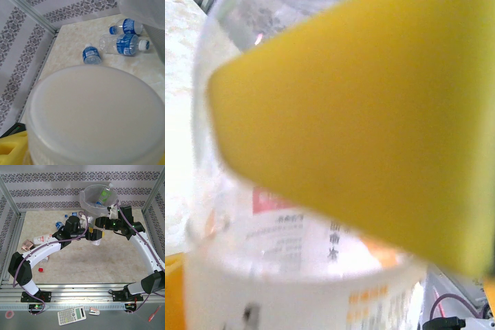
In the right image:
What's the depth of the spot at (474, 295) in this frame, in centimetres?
66.4 centimetres
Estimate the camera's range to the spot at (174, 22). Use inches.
21.2 inches
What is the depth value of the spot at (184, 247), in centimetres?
33.9 centimetres
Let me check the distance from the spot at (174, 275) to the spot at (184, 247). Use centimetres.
30.2 centimetres
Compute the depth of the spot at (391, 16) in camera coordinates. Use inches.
1.3 inches
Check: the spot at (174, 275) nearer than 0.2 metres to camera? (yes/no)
yes
